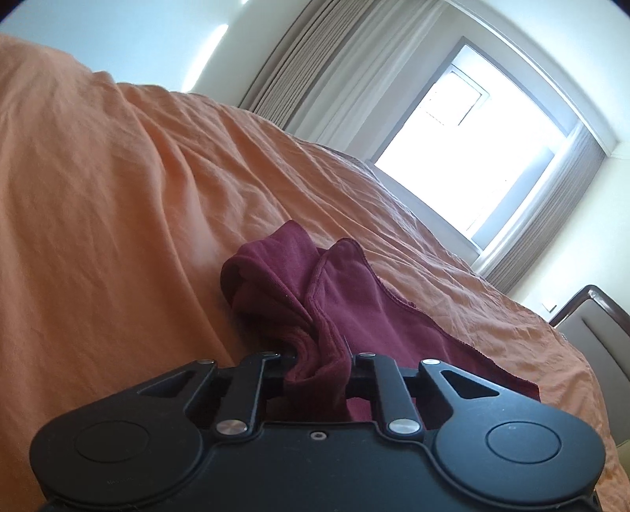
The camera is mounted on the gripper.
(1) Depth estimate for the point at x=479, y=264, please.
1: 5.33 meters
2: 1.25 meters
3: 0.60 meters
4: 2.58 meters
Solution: 4: 2.58 meters
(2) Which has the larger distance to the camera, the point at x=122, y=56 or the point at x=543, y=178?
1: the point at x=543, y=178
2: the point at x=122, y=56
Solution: 1: the point at x=543, y=178
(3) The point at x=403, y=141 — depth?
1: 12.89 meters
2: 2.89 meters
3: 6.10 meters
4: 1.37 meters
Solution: 2: 2.89 meters
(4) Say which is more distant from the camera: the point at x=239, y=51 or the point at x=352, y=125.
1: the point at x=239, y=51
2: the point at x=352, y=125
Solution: 2: the point at x=352, y=125
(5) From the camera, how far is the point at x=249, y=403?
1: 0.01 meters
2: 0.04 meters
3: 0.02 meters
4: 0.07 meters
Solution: 4: 0.07 meters
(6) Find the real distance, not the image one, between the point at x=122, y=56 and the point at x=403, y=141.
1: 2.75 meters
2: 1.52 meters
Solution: 1: 2.75 meters
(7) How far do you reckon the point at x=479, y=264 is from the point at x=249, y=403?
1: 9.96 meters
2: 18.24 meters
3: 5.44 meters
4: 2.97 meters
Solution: 4: 2.97 meters
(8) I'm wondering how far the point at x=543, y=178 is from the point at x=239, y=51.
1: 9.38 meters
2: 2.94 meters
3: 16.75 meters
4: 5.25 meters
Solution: 2: 2.94 meters
